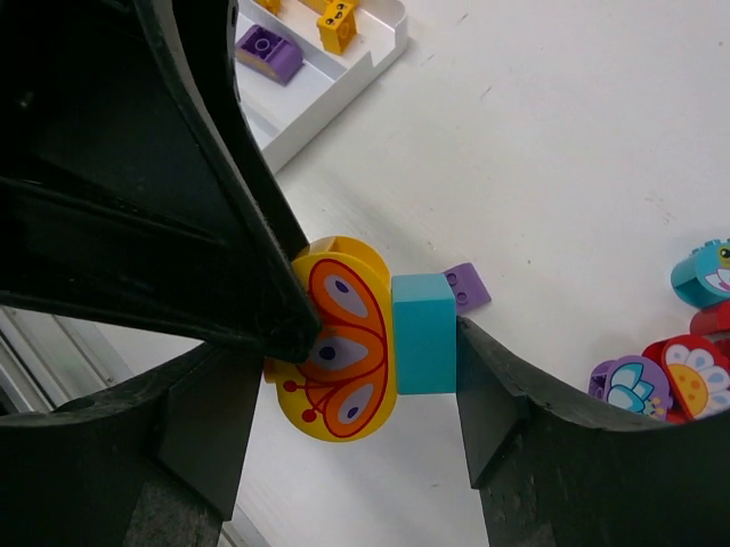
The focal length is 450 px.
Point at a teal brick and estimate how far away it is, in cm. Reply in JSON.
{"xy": [424, 304], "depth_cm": 13.3}
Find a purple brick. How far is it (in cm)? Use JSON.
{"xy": [464, 282], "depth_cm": 33.0}
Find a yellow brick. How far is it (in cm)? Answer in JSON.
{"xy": [335, 25], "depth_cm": 39.3}
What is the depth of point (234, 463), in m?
0.12
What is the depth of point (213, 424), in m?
0.10
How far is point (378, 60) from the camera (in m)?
0.41
